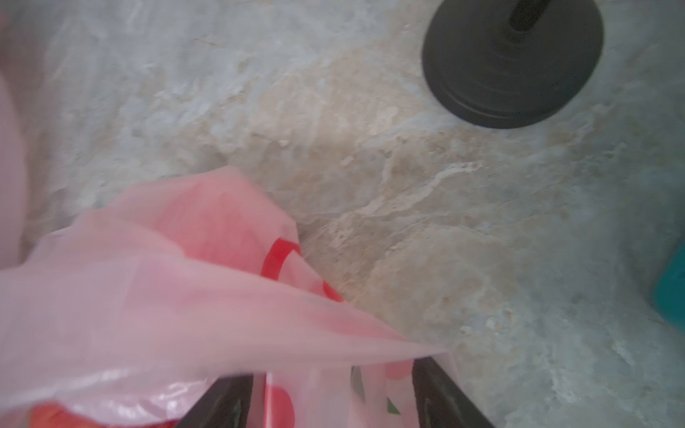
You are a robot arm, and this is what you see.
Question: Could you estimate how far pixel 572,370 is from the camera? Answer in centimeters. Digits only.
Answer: 14.9

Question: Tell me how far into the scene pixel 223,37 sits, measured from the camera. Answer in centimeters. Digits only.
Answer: 22.7

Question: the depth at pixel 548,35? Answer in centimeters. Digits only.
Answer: 16.3

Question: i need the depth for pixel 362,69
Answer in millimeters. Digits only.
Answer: 200

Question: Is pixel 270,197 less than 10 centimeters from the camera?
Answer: Nope.

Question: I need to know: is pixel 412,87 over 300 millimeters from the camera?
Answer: Nope.

